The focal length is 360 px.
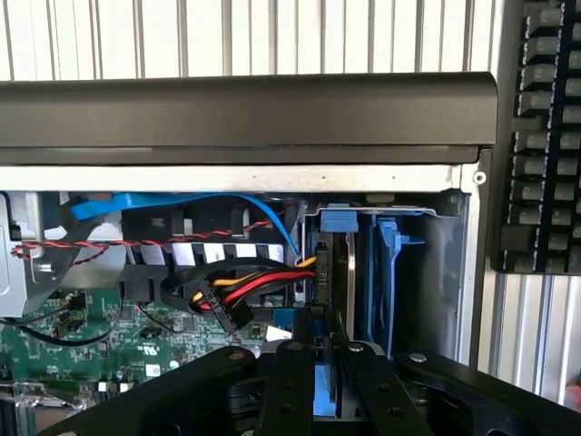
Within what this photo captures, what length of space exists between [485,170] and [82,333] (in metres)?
0.356

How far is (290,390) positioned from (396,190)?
91 millimetres

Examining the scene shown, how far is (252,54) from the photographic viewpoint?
1.030ft

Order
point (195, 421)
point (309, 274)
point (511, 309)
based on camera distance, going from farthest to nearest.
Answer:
1. point (511, 309)
2. point (309, 274)
3. point (195, 421)

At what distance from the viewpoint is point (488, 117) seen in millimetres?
137

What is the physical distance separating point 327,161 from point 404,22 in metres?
0.230

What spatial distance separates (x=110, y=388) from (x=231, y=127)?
0.291 meters

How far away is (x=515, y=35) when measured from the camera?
0.283 metres

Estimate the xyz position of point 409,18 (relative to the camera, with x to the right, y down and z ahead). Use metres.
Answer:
(0.102, -0.173, 0.302)

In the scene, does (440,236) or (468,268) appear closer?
(468,268)

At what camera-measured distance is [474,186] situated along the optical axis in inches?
5.57

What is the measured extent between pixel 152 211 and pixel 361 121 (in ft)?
0.481

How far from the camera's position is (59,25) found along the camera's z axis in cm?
32.0

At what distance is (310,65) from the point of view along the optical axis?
0.312m

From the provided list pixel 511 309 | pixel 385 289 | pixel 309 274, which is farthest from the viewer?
pixel 511 309

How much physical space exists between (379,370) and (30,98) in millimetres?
174

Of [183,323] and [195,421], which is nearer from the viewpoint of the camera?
[195,421]

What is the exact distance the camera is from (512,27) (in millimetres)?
288

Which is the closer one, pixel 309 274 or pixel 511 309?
pixel 309 274

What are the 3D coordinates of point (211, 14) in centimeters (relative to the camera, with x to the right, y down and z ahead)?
(-7.0, -18.2, 31.2)

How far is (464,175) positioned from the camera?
0.463 feet

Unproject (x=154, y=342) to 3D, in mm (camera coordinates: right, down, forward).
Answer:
(-125, 112, 328)

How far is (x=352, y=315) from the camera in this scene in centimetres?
17.3
